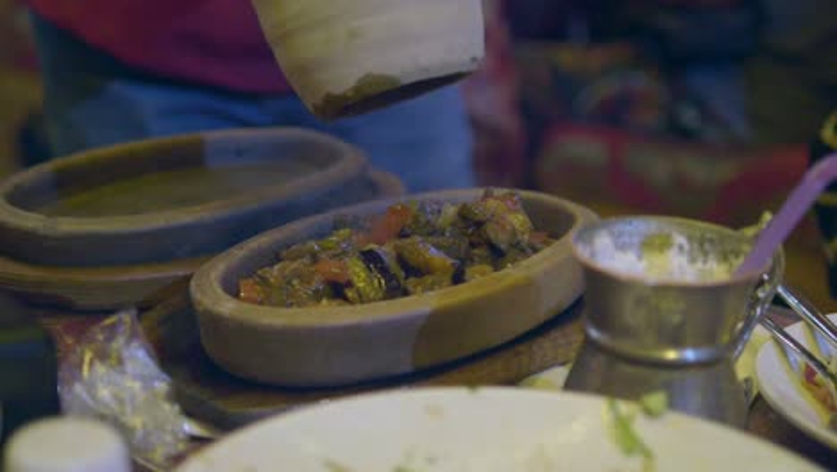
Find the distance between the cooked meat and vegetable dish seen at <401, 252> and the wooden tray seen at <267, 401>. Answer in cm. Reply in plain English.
About 13.1 centimeters apart.

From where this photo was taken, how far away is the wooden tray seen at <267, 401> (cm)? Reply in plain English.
Depth: 83.8 centimeters.

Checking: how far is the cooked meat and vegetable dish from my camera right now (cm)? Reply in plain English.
Close to 90.3 centimeters.

